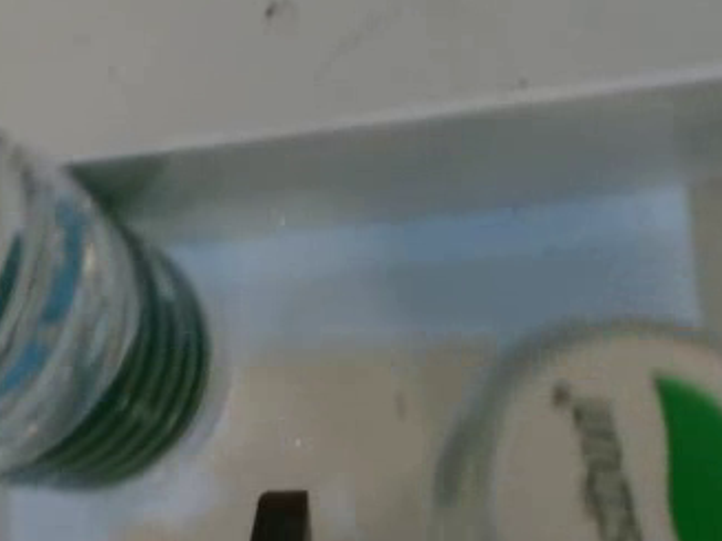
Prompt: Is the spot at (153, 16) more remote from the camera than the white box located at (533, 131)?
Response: Yes

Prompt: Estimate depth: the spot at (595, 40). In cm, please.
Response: 34.1 centimetres.

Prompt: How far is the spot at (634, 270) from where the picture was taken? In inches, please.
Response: Depth: 12.8 inches.

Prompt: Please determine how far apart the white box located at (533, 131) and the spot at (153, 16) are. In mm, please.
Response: Approximately 132 millimetres.

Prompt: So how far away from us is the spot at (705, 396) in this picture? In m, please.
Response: Looks like 0.136 metres.

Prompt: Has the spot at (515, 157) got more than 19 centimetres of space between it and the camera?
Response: Yes

